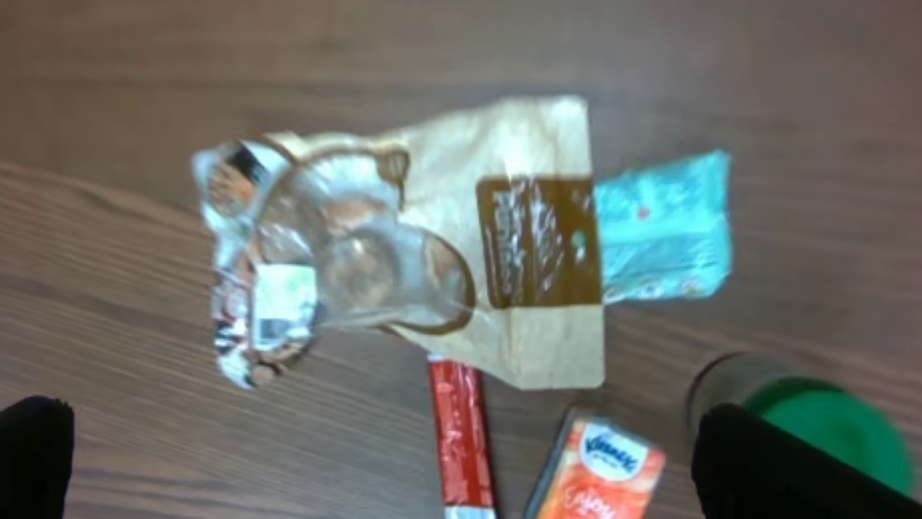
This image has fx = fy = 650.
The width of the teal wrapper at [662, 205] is 6.4 cm.
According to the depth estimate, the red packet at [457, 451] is 36.7 cm from the camera.
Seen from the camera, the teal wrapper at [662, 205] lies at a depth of 34.1 cm.
